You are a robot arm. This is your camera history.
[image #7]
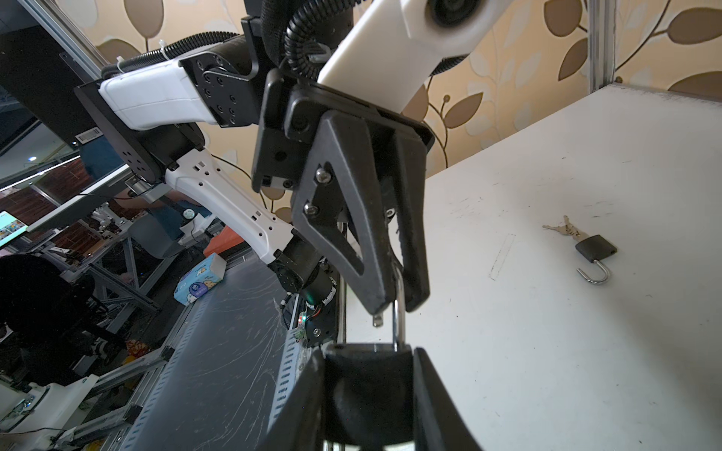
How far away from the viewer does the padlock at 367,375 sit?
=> around 7.9 cm
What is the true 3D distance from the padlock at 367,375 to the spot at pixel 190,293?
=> around 92.8 cm
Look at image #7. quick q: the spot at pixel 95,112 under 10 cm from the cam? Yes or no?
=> no
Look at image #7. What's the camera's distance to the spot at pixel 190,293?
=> around 79.4 cm
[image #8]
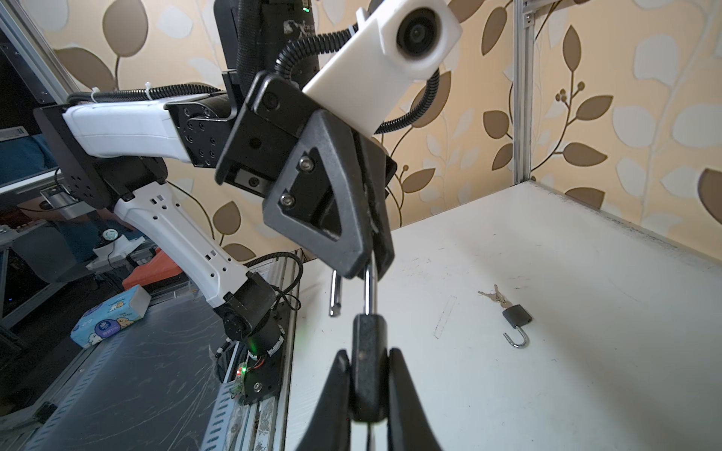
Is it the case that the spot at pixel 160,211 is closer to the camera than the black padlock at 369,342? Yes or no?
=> no
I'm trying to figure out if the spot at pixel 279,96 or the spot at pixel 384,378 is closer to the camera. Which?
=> the spot at pixel 384,378
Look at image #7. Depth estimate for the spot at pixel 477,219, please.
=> around 48.6 cm
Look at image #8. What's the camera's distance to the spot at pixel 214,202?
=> around 69.0 cm
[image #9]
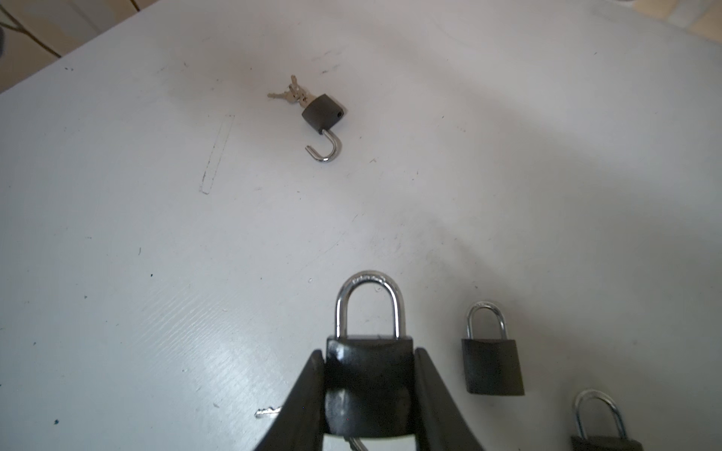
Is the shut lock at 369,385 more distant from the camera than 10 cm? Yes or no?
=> no
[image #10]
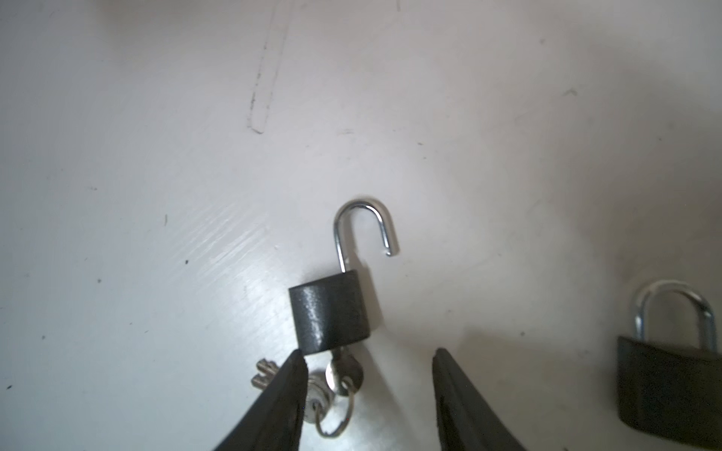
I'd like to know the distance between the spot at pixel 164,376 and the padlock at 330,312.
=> around 9.8 cm
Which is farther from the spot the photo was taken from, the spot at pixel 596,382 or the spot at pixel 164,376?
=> the spot at pixel 164,376
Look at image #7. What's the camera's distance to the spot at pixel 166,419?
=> around 49.9 cm
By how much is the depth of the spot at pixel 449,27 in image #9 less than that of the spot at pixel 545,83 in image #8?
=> 35.1 cm
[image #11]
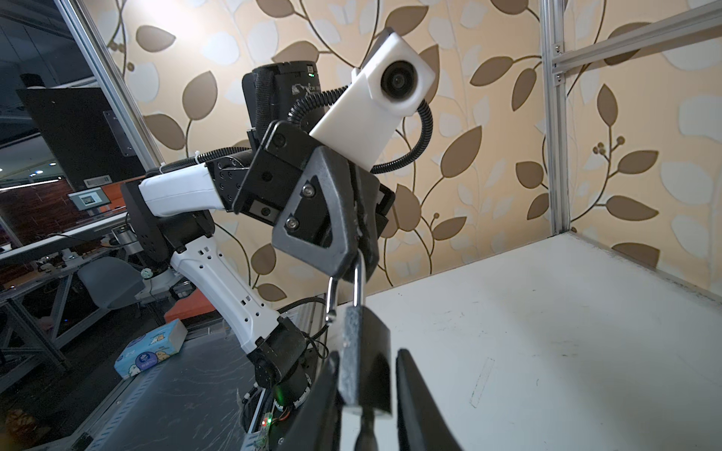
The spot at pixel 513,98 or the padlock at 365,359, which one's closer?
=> the padlock at 365,359
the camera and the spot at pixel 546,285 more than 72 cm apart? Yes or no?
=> no
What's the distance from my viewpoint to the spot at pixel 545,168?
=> around 73.5 cm
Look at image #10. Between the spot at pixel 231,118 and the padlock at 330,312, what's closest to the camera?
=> the padlock at 330,312
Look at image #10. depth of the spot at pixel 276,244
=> around 13.1 cm
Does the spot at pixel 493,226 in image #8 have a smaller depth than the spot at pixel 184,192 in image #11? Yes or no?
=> no
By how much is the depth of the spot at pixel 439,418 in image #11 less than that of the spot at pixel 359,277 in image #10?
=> 5.6 cm
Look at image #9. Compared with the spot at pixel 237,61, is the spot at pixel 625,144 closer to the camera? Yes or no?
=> yes
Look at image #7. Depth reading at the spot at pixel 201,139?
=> around 39.0 cm
